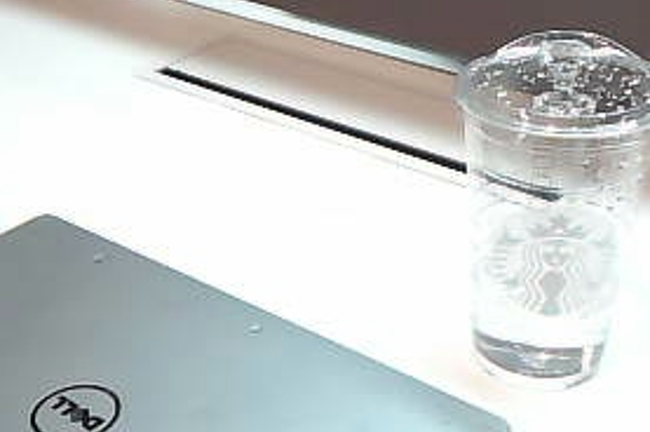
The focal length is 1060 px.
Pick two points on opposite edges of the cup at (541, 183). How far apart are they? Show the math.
True span ≈ 16.2 cm
Endpoints: (486, 359), (588, 34)
Apparent span = √((588 − 486)² + (359 − 34)²) = 341 px
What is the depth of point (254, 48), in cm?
92.9
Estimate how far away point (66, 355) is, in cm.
53.0
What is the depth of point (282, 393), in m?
0.498
